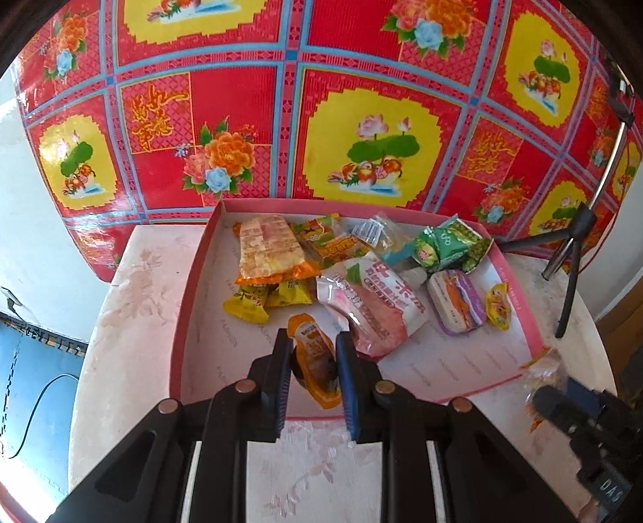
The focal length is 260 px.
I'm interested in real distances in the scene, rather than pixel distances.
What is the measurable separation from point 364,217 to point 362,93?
0.12 metres

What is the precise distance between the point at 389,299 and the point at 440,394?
0.270ft

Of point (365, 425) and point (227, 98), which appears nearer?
point (365, 425)

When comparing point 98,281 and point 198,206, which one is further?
point 98,281

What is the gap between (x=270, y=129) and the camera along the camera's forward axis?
173mm

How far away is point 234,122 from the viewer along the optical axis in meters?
0.17

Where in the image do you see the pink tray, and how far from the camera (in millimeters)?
[189,321], 141 millimeters

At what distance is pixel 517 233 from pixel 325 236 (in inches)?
10.53

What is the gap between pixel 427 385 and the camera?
0.510 feet

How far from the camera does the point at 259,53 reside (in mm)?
127

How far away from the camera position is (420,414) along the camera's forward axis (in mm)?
62

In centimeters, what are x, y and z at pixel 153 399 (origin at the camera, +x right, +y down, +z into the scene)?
(-10.7, 8.7, 11.9)

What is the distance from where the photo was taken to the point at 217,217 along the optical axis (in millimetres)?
201

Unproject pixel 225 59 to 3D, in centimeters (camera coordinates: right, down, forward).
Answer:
(-6.4, -14.1, 12.5)

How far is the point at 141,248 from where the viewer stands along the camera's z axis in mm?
196

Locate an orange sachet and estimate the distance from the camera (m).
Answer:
(316, 365), 0.107 m

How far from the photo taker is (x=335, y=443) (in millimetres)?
124

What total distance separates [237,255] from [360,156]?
13.1 cm

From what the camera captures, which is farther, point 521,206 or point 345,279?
point 521,206
